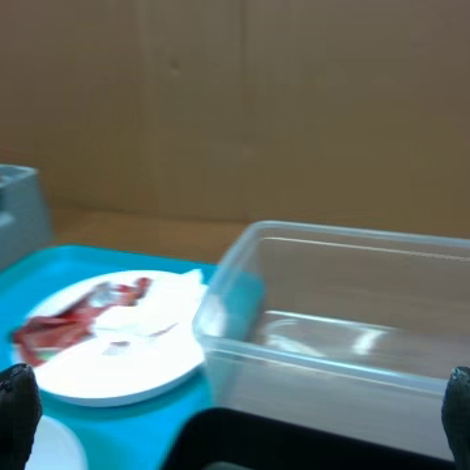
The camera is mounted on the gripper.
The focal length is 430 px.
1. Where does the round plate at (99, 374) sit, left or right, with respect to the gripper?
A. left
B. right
A
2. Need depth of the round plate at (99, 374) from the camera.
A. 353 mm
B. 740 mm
A
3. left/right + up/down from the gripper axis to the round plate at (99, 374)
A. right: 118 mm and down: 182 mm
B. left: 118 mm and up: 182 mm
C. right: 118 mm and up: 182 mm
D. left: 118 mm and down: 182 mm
D
